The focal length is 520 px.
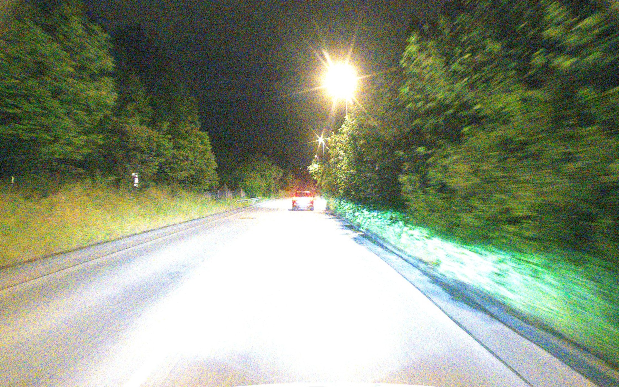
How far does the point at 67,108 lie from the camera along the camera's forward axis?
1310cm

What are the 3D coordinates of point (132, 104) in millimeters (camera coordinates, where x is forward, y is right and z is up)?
(21610, -7549, 3392)

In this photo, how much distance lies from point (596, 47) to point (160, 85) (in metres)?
23.7

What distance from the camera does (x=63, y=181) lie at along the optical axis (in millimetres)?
17532

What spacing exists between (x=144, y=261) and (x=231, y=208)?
89.5 ft

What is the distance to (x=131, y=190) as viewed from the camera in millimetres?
21247

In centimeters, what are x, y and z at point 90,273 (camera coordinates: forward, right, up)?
(1011, -436, -153)

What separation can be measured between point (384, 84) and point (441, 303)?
1155 cm

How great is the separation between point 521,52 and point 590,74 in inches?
117

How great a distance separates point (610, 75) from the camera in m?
6.61

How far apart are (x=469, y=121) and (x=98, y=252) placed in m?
9.33

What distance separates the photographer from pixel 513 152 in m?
7.49

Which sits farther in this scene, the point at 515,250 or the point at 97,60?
the point at 97,60

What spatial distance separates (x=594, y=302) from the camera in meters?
4.90

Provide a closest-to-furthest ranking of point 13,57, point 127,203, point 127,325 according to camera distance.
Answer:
point 127,325, point 13,57, point 127,203

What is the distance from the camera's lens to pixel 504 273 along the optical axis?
6851mm

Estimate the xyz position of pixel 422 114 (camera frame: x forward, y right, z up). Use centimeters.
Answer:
(1108, 231, 154)

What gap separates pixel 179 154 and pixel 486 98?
2122 centimetres

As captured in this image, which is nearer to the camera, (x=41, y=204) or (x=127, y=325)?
(x=127, y=325)

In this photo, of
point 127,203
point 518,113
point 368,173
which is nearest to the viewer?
point 518,113

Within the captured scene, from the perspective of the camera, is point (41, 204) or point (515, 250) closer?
point (515, 250)

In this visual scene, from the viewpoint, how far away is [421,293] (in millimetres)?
8175

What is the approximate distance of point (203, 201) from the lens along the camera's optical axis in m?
33.7
